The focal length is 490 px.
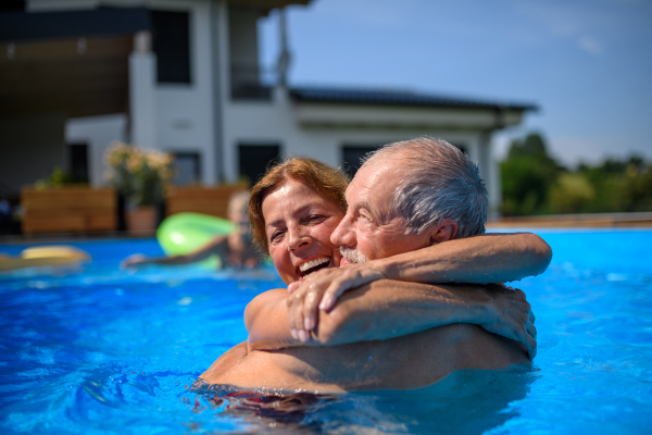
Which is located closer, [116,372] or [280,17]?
[116,372]

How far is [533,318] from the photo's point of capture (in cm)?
171

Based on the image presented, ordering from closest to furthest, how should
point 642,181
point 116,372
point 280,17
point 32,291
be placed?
point 116,372, point 32,291, point 280,17, point 642,181

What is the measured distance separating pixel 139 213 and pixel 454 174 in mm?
10830

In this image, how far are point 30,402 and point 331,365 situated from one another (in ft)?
4.16

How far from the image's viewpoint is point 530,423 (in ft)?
4.98

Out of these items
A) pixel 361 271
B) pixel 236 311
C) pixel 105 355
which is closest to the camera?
pixel 361 271

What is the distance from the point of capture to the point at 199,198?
11.8 meters

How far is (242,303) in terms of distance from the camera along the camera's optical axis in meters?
4.68

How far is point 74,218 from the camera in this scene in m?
11.0

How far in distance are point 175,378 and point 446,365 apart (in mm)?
1324

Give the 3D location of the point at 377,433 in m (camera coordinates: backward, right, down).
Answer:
(-1.34, 0.14, 0.59)

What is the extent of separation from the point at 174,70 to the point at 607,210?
15.6 m

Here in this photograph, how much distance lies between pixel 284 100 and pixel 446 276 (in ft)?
48.3

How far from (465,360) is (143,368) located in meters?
1.72

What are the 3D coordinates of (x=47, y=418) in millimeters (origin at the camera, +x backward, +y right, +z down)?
(-1722, -974, 701)

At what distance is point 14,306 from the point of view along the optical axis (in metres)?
4.60

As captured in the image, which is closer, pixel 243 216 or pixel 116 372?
pixel 116 372

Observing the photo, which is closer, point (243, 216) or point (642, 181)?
point (243, 216)

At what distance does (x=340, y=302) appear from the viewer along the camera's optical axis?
1153 mm

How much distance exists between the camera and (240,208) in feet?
20.6

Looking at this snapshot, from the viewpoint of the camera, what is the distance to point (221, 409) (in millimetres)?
1537

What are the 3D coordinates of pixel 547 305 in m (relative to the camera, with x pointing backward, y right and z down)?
(-4.18, 1.87, 0.74)
